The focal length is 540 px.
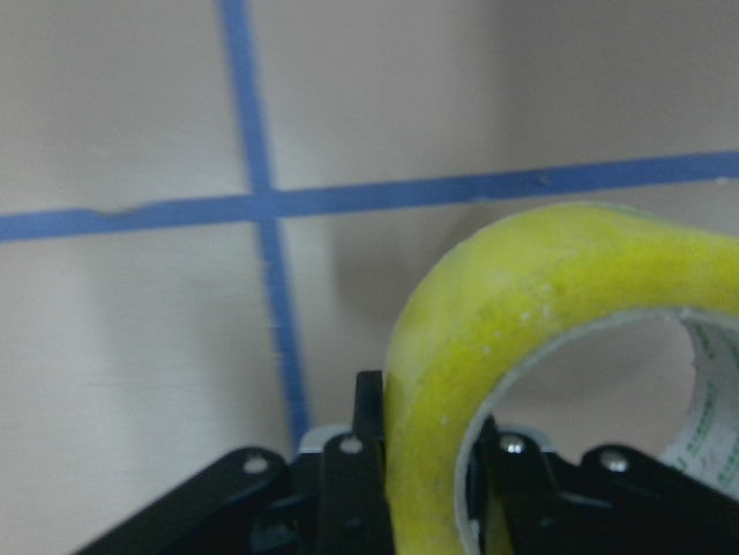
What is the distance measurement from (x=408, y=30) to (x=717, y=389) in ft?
0.510

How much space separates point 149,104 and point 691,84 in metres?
0.192

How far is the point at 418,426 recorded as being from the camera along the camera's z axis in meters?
0.114

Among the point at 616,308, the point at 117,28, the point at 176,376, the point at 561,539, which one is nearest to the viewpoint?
the point at 561,539

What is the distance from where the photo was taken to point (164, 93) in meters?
0.187

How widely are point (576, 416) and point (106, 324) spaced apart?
0.633 feet

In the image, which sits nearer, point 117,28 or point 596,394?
point 117,28

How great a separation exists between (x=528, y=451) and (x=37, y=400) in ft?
0.650

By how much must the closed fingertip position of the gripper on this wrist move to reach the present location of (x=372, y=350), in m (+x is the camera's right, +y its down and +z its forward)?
(-0.014, -0.009, 0.056)

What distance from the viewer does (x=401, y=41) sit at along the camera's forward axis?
18.5 cm

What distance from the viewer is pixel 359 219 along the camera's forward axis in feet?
0.660

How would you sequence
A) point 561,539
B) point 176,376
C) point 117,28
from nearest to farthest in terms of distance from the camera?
point 561,539 → point 117,28 → point 176,376

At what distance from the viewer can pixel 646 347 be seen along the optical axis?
0.219 metres

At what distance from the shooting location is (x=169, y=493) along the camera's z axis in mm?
98

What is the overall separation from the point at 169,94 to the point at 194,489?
14.0cm

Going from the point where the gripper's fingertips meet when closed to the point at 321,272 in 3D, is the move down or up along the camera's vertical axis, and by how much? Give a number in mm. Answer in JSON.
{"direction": "up", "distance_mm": 40}

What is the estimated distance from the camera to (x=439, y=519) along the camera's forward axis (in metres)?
0.117

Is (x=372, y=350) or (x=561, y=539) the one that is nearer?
(x=561, y=539)

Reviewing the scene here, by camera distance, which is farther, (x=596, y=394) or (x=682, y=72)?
(x=596, y=394)

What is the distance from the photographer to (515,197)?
7.91 inches

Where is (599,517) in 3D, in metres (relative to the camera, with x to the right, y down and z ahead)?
(0.034, 0.037, 0.083)

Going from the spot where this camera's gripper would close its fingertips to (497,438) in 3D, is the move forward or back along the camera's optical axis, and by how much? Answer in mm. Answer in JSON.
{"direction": "back", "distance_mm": 40}

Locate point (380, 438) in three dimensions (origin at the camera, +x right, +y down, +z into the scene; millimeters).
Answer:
(0, 37, 122)

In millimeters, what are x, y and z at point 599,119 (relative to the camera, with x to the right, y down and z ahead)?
(80, -56, 195)

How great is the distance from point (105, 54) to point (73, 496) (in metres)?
0.178

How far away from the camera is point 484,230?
0.149 m

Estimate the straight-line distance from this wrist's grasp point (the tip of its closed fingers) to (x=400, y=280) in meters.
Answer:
0.061
